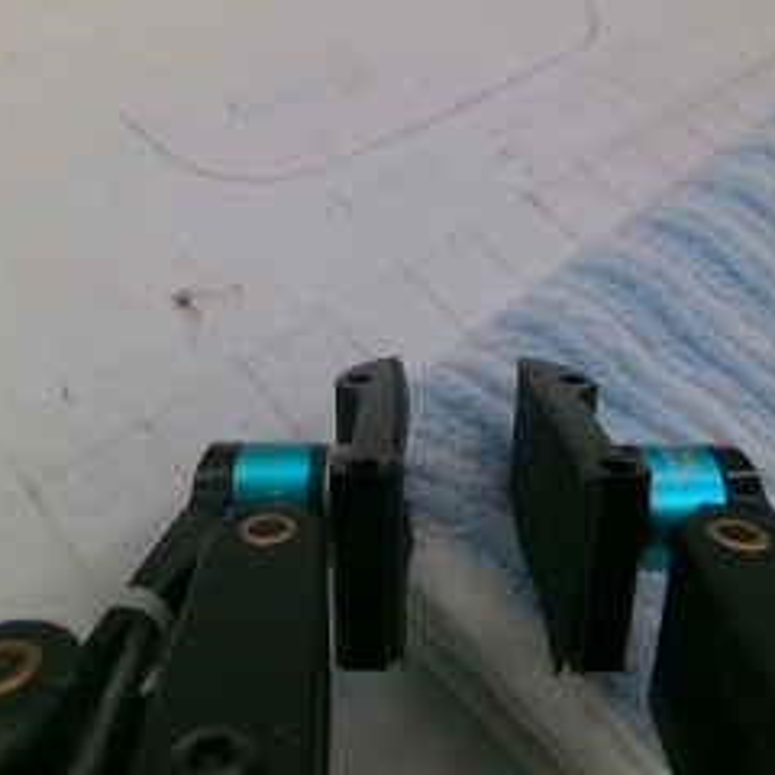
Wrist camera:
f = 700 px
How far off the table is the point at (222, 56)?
0.0 cm
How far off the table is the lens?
10.9 cm
